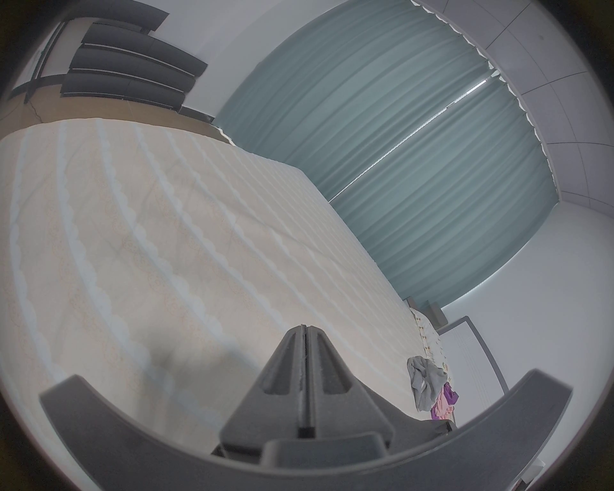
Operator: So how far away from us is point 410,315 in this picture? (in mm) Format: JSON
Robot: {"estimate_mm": 1161}
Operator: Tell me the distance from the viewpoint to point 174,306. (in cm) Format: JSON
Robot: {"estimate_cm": 14.0}
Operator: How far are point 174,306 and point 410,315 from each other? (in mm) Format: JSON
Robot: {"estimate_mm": 1511}
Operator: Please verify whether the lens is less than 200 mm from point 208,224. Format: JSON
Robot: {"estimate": false}
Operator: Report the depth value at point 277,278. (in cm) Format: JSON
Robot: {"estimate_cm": 29.4}
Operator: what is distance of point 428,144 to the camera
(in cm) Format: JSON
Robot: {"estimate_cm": 108.7}
